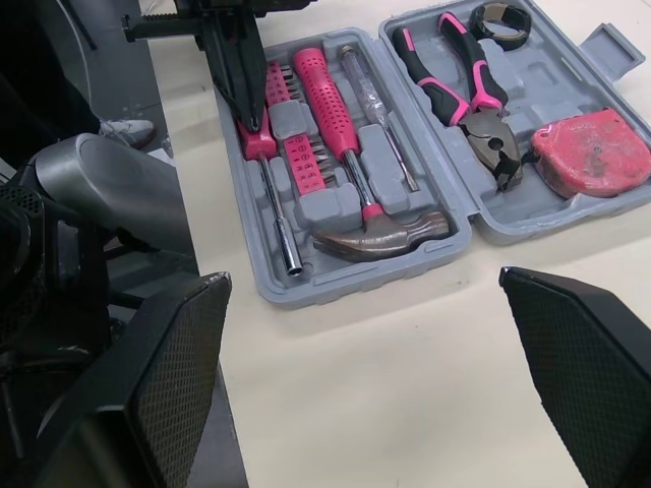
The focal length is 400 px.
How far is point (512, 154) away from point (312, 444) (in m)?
0.196

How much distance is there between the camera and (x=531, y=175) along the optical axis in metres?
0.240

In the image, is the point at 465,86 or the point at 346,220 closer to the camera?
the point at 346,220

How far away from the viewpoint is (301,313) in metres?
0.220

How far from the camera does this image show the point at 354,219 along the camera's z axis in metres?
0.233

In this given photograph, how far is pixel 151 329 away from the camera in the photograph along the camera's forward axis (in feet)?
0.220

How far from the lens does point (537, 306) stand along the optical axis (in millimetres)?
85

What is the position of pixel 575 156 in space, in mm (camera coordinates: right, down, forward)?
(143, -52, 229)

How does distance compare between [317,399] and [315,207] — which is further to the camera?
[315,207]

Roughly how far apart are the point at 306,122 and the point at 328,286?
0.394ft

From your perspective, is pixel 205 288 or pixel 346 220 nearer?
pixel 205 288

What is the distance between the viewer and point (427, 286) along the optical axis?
0.727 feet

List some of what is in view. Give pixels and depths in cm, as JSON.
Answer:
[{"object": "pink-handled driver", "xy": [259, 144], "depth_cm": 25.2}, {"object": "hammer", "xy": [377, 229], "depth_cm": 22.3}, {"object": "black tape roll", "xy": [499, 21], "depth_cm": 30.9}, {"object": "pink tape measure", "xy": [595, 153], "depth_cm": 22.9}]

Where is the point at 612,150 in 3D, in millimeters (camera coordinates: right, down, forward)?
(164, -55, 228)

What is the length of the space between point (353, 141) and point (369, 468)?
0.184 meters

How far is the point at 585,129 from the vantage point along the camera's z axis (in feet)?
0.786

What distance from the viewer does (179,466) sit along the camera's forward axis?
6.7 centimetres

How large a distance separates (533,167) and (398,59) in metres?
0.123
